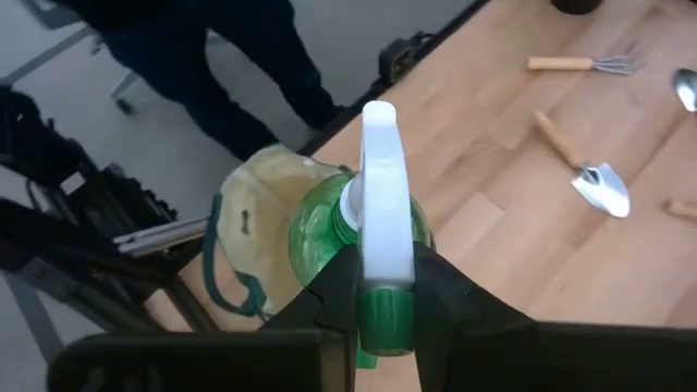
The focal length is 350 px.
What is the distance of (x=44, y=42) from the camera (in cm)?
178.9

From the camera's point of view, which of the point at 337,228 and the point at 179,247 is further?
the point at 179,247

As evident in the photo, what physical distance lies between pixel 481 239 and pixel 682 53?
1.433ft

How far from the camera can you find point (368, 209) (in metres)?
0.10

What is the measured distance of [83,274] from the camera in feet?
0.87

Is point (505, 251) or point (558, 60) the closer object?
point (505, 251)

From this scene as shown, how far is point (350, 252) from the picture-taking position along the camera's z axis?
96mm

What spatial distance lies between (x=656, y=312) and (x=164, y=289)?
22.75 inches

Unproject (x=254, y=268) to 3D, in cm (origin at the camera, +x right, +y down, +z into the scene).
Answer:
(-8.8, 6.8, 34.3)

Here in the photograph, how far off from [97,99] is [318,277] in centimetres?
197.8

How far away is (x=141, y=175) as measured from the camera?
4.770 feet

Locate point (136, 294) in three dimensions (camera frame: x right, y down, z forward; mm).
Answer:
(-260, 120, 438)

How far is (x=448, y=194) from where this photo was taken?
46.9cm

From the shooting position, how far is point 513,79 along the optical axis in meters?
0.53

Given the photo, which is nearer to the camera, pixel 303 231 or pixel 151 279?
pixel 303 231

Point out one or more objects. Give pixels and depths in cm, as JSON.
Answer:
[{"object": "green-and-white spray bottle", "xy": [365, 233], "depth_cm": 9.8}]

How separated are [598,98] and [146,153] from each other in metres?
1.56

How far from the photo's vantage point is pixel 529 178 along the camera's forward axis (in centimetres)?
46.8
